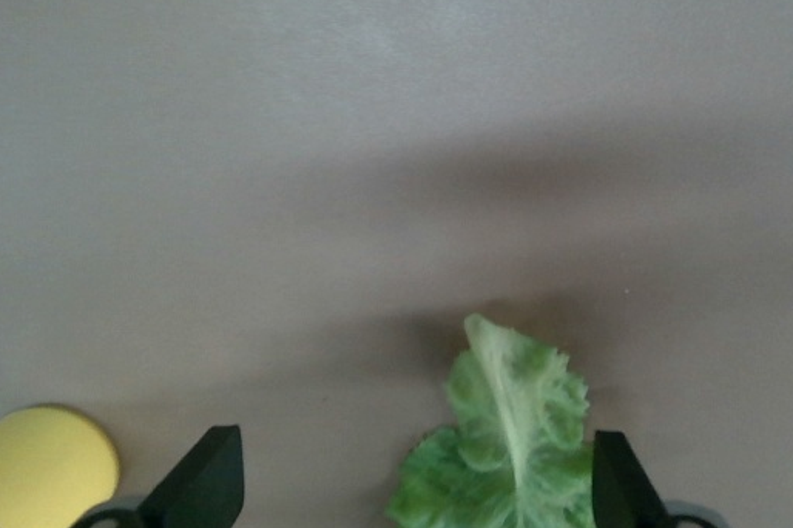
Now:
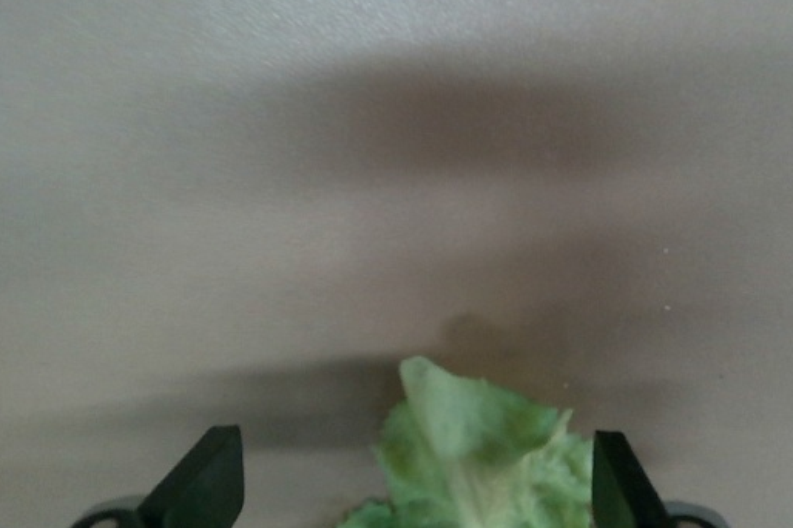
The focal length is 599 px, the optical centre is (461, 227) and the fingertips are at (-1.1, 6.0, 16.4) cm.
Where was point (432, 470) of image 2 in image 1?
[483, 395]
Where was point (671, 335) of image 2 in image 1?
[630, 309]
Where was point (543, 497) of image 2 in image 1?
[553, 414]
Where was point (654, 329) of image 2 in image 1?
[619, 304]
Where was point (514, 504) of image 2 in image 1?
[534, 414]
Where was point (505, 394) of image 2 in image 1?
[526, 339]
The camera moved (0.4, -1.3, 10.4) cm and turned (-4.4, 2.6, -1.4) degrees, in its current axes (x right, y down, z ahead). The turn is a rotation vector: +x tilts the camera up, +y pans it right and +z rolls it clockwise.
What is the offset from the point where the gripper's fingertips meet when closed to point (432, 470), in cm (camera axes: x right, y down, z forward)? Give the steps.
In image 1: (483, 395)
Lens distortion: small
Corrected for the turn = (483, 395) rotated by (4.4, -2.6, 1.4) degrees = (452, 346)
Parallax in y = 346 - 470 = -124 px
Pixels from centre = 346 - 227 = 119 px
Depth = (focal length × move down - pixels from centre × move ahead) / parallax = (599 × (-1.3) - 119 × 10.4) / (-124) = (-778.7 - 1237.6) / (-124) = -2016.3 / (-124) = 16.3 cm
Right of the camera = (x - centre x) × depth / focal length = (432 - 461) × 16.3 / 599 = -0.8 cm
Down from the camera = (y - centre y) × depth / focal length = (470 - 227) × 16.3 / 599 = 6.6 cm
From the fingertips = (right, down, depth) - fingertips = (-0.8, 6.6, 16.3) - (-1.1, 6.0, 16.4) = (0.3, 0.6, -0.1) cm
If I closed now, would that point be between the fingertips? yes
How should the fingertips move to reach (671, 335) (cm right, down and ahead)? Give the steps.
In image 1: (630, 309)
Lens distortion: small
Corrected for the turn = (630, 309) rotated by (4.4, -2.6, 1.4) degrees = (598, 266)
Parallax in x = 598 - 671 = -73 px
Pixels from centre = 598 - 461 = 137 px
Depth = (focal length × move right - pixels from centre × move ahead) / parallax = (599 × 0.4 - 137 × 10.4) / (-73) = (239.6 - 1424.8) / (-73) = -1185.2 / (-73) = 16.2 cm
Right of the camera = (x - centre x) × depth / focal length = (671 - 461) × 16.2 / 599 = 5.7 cm
Down from the camera = (y - centre y) × depth / focal length = (335 - 227) × 16.2 / 599 = 2.9 cm
From the fingertips = (right, down, depth) - fingertips = (5.7, 2.9, 16.2) - (-1.1, 6.0, 16.4) = (6.8, -3.1, -0.2) cm
If I closed now, would that point be between the fingertips? no
